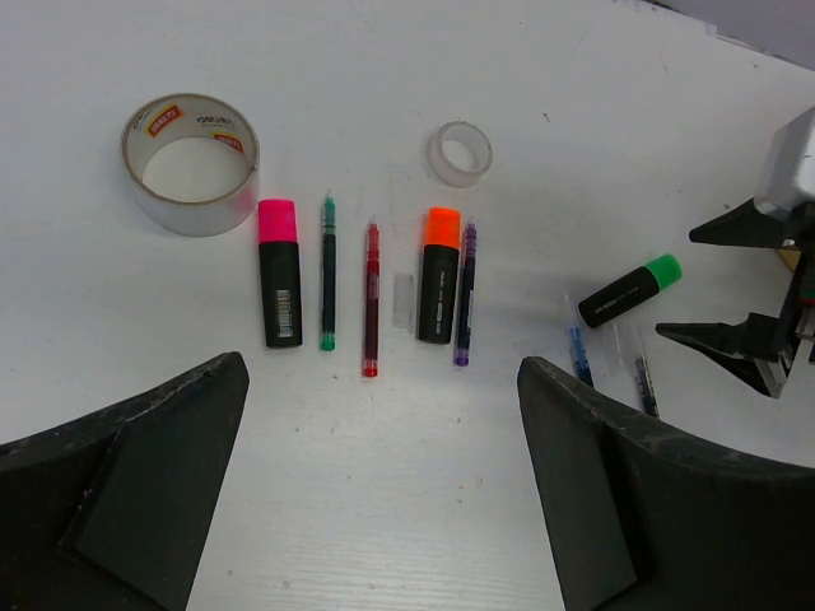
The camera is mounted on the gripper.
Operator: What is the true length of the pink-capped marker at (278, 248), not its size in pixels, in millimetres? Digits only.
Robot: 103
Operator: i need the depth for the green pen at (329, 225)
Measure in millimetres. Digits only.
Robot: 368
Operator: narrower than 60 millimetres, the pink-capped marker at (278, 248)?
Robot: yes
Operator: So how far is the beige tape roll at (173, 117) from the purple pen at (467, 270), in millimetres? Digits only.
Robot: 235
